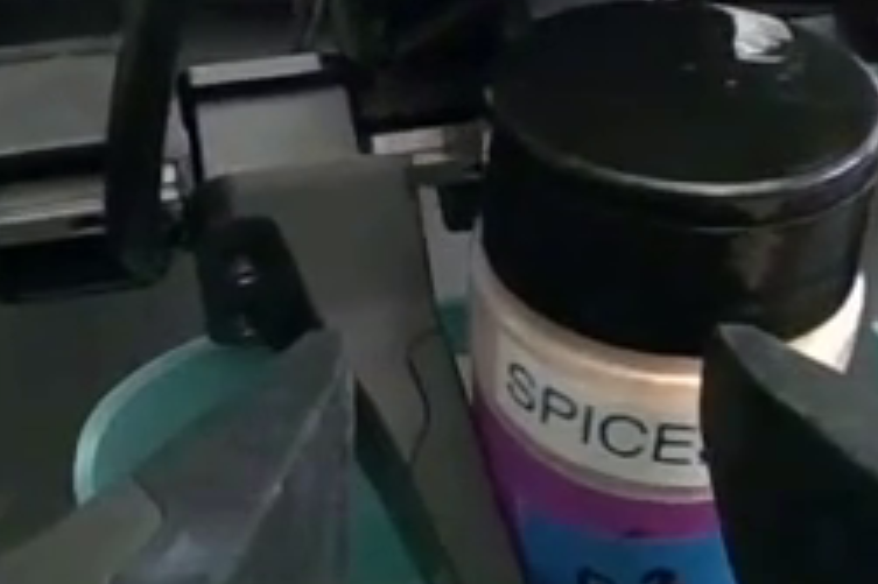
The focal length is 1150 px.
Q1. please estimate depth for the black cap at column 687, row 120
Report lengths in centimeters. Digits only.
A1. 12.7

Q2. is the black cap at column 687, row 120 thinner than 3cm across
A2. No

